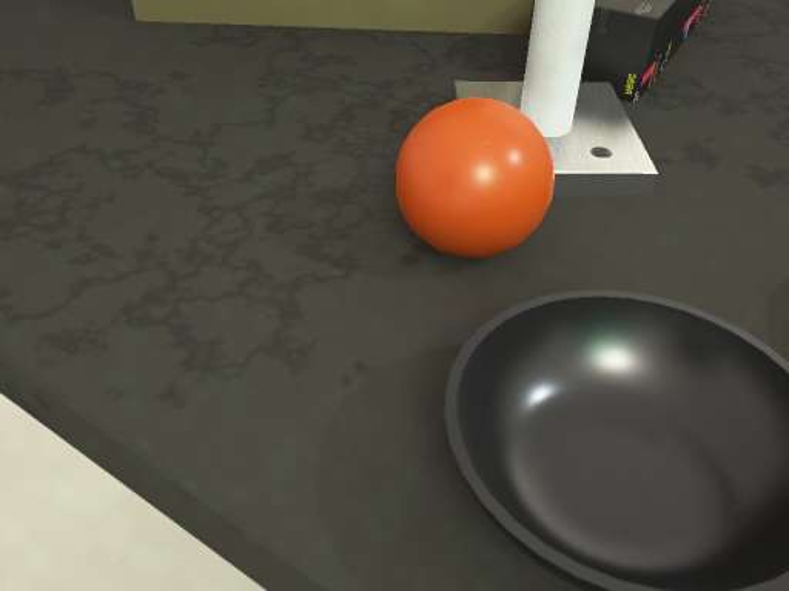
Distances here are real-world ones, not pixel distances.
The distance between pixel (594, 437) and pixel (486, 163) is 3.6 inches.
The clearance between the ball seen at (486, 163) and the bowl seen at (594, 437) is 1.5 inches.
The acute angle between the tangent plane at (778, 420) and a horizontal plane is 61°.
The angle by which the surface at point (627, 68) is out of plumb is 0°.
